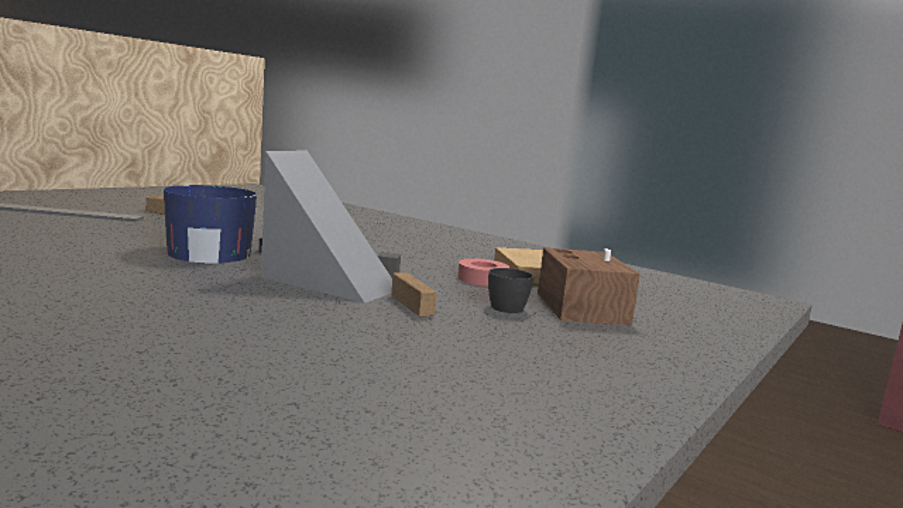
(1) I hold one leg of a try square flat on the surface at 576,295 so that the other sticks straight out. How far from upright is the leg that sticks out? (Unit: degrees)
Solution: Around 90 deg
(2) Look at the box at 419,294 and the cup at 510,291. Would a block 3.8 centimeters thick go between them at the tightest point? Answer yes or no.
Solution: Yes
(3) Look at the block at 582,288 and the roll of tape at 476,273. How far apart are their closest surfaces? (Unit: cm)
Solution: Around 4.5 centimeters
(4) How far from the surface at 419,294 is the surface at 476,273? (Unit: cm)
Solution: Around 15.8 centimeters
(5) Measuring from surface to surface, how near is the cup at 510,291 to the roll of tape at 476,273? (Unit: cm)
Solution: Around 6.7 centimeters
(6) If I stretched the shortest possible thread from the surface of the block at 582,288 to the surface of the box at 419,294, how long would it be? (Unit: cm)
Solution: Around 13.0 centimeters
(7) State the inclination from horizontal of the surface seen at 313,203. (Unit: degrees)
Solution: Around 45 deg
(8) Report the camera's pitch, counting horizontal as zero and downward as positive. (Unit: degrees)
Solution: Around 12 deg
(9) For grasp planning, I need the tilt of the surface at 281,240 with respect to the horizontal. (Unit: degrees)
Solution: Around 90 deg
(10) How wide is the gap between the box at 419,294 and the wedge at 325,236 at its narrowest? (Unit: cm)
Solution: Around 0.5 centimeters
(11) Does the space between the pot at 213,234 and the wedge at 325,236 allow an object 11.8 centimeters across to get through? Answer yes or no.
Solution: No
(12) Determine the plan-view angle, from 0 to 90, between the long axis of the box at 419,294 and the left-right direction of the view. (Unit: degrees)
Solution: Around 63 deg
